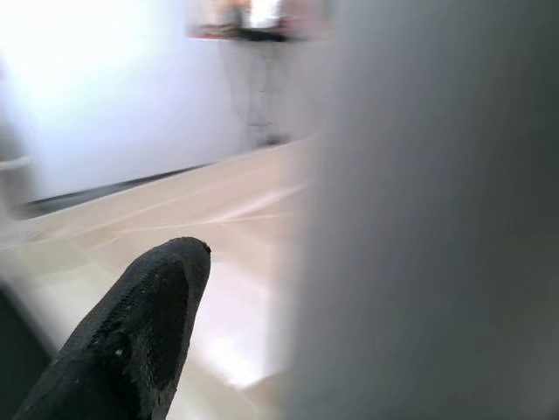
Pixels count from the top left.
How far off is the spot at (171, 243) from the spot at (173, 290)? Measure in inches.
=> 0.7
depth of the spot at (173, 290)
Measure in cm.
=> 7.3
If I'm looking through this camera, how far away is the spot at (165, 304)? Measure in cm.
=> 7.0
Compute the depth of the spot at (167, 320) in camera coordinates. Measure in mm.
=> 70
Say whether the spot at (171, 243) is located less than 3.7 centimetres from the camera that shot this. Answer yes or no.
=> No
